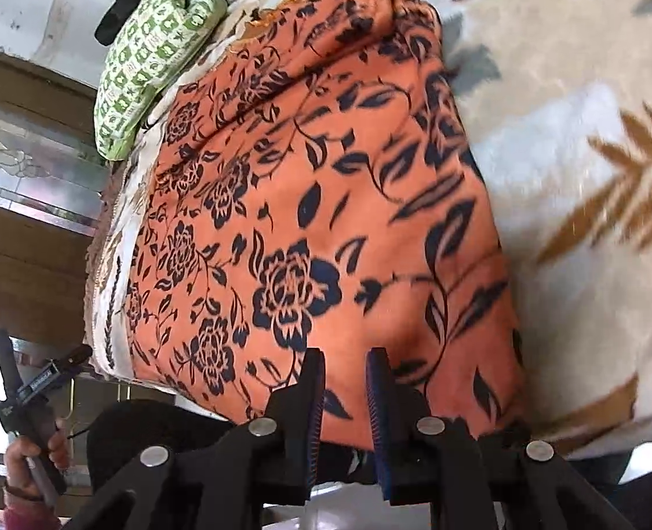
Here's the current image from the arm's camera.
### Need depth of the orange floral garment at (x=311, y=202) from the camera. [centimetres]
approx. 23.4 cm

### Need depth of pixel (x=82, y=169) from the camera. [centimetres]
approx. 110.0 cm

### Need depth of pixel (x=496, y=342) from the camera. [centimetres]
approx. 12.9 cm

